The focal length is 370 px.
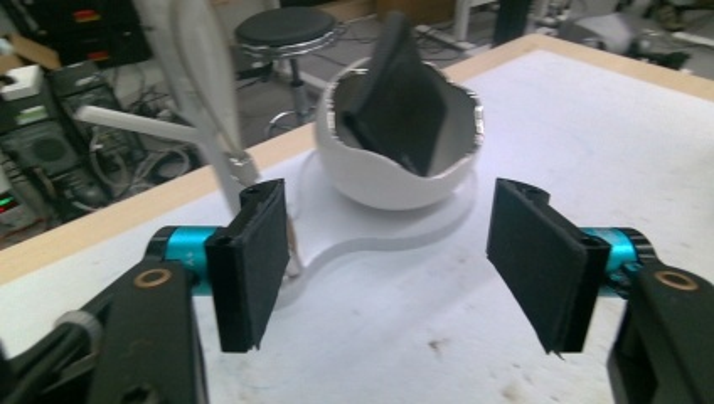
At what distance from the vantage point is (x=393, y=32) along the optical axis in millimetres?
257

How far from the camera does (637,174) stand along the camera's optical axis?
355 millimetres

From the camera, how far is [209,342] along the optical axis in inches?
9.80

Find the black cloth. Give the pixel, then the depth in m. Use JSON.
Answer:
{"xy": [399, 105], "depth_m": 0.269}

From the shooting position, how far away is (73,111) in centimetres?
128.8

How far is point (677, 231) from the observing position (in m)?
0.301

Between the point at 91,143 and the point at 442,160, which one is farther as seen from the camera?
the point at 91,143

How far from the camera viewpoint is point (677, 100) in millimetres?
454

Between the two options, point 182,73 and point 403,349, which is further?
point 403,349

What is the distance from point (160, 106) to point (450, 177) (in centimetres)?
185.3

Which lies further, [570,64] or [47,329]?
[570,64]

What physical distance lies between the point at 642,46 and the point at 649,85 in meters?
1.499

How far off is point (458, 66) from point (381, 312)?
1.548ft

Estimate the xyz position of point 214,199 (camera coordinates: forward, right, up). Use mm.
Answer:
(358, -140, 3)

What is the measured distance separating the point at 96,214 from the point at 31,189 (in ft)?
3.753

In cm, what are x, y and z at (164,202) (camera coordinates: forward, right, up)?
(37.1, -19.7, -0.1)

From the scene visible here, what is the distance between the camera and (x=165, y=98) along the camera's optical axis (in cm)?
180.6

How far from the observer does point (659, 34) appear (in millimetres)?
2072

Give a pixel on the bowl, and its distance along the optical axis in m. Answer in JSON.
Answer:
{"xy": [396, 179], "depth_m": 0.257}
